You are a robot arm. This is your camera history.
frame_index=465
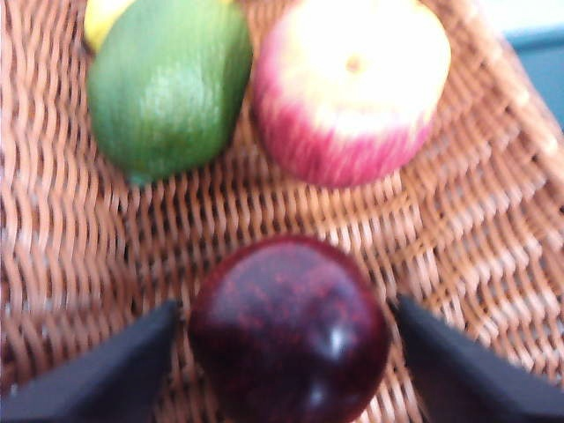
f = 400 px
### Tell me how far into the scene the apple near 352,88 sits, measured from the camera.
0.128 m

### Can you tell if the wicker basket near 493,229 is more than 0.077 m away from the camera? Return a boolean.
true

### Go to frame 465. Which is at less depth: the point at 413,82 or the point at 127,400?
the point at 127,400

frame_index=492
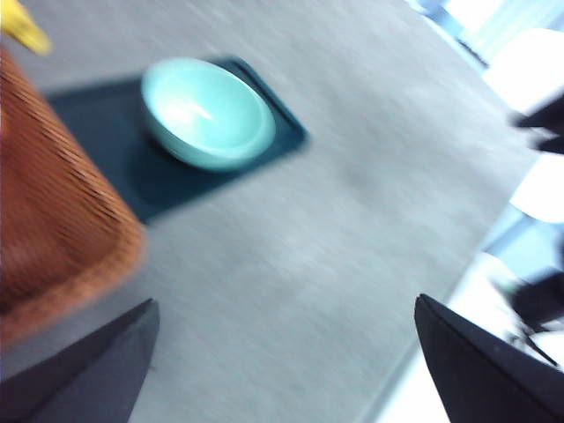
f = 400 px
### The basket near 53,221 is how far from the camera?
0.306 m

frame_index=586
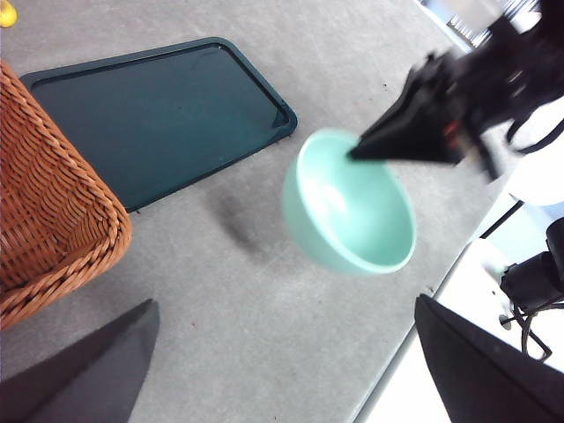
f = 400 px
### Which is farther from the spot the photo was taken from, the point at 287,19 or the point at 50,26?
the point at 287,19

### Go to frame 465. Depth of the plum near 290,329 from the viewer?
0.103 m

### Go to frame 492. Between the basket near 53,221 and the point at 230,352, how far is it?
0.172 m

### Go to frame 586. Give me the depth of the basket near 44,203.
0.297 m

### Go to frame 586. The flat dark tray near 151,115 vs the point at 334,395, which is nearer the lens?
the point at 334,395

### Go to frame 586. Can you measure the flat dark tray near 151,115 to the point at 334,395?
0.322 m

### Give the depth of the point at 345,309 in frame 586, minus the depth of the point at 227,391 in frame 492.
0.085 m

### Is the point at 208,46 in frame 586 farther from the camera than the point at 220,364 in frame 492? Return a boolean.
true

